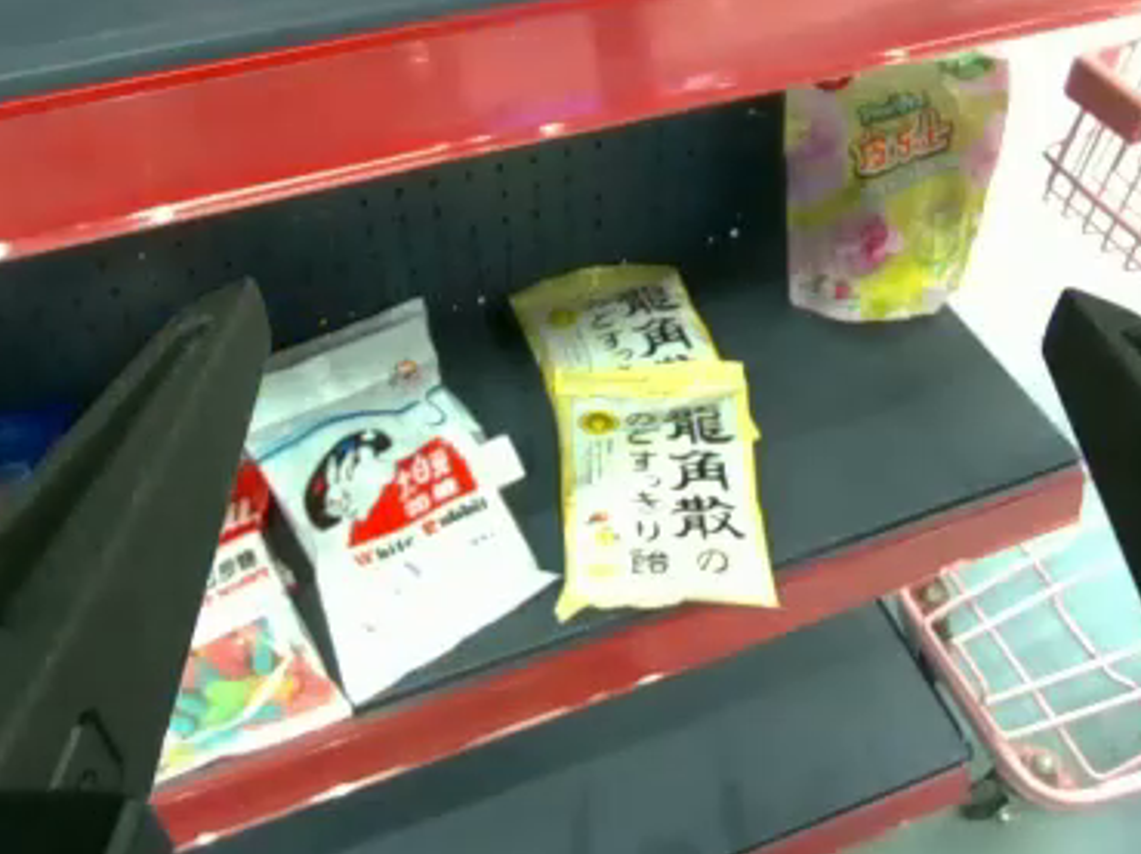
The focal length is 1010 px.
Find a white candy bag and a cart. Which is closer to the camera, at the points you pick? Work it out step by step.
White candy bag: at (380, 460), depth ≈ 63.1 cm
Cart: at (1031, 627), depth ≈ 114.8 cm
Compare the depths: 63.1 < 114.8
Closer: white candy bag
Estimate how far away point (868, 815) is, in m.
0.936
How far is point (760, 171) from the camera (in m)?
0.789
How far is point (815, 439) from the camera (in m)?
0.703
